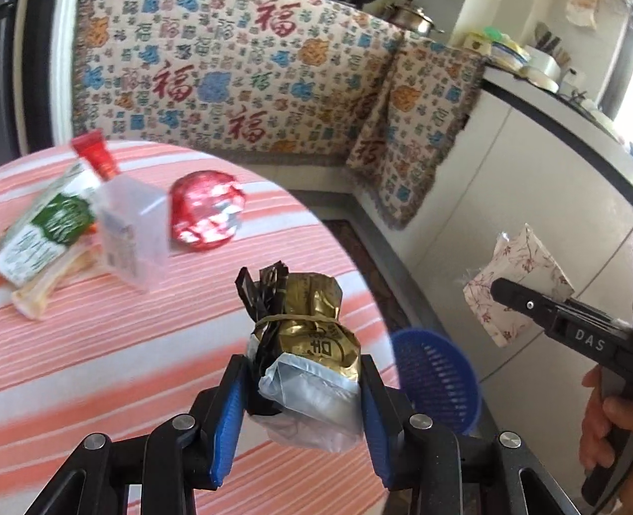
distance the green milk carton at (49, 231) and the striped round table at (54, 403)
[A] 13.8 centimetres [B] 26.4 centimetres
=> [A]
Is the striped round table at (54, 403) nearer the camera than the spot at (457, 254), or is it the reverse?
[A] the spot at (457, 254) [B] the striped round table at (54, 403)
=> [B]
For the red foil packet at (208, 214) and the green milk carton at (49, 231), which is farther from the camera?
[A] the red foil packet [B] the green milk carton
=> [A]
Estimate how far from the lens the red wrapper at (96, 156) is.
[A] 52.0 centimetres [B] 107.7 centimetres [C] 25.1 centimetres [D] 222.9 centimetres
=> [C]
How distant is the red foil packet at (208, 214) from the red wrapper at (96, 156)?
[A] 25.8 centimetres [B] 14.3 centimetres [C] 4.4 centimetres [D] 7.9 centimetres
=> [B]
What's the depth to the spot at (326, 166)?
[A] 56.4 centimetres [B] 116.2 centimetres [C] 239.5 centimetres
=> [B]
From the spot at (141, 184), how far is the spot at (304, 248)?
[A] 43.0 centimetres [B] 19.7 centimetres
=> [B]
